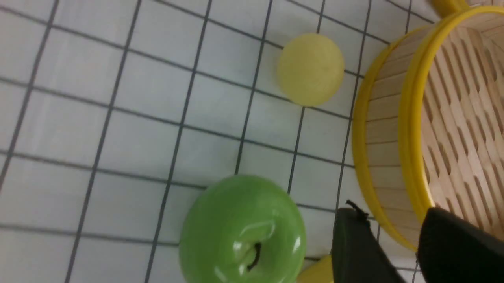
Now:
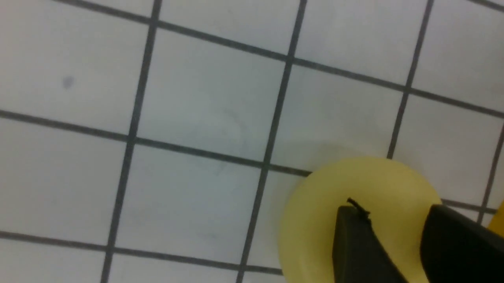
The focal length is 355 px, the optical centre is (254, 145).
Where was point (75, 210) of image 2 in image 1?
[175, 61]
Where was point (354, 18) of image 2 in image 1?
out of view
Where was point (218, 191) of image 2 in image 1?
[239, 61]
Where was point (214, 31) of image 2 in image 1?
out of view
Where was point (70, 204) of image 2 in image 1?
[172, 57]
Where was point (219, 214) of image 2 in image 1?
[240, 72]
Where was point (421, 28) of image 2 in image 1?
out of view
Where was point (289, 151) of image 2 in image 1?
[270, 46]
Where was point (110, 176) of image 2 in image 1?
[191, 47]
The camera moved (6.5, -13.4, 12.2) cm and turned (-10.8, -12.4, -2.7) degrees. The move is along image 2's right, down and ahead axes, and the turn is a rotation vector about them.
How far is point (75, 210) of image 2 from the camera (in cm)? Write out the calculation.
Match in image 1: (175, 61)
Lens distortion: small
Without the rotation = (175, 61) rotated by (10.8, 12.4, 2.7) degrees = (257, -13)
Disparity in y = -13 - 210 = -223 px
Pixels from centre = -13 - 145 = -158 px
Depth = (focal length * move down - pixels from centre * move ahead) / disparity = (355 * (-13.4) - (-158) * 12.2) / (-223) = (-4757 - (-1927.6)) / (-223) = -2829.4 / (-223) = 12.7 cm
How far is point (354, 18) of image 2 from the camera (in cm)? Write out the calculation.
Match in image 1: out of view, so can't triangulate
Depth ≈ 13.6 cm
